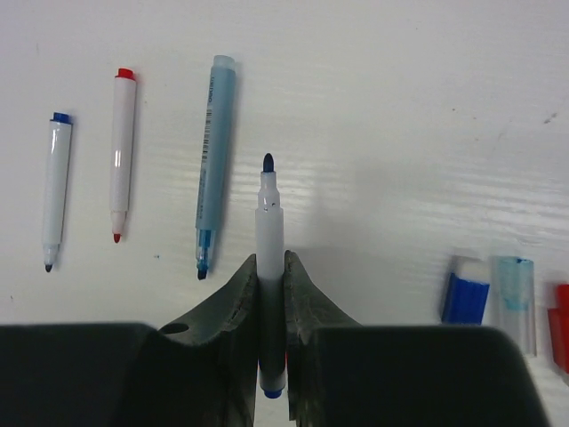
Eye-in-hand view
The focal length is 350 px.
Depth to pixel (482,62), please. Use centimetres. Approximately 14.3 centimetres.
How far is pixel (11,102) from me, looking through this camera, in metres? 0.196 metres, roughly.
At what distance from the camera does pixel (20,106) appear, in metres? The depth is 0.195 metres.
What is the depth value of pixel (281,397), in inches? Close to 6.7 inches.
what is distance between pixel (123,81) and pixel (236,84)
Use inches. Around 2.3 inches, point to point.
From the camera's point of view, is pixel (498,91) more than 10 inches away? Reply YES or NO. NO
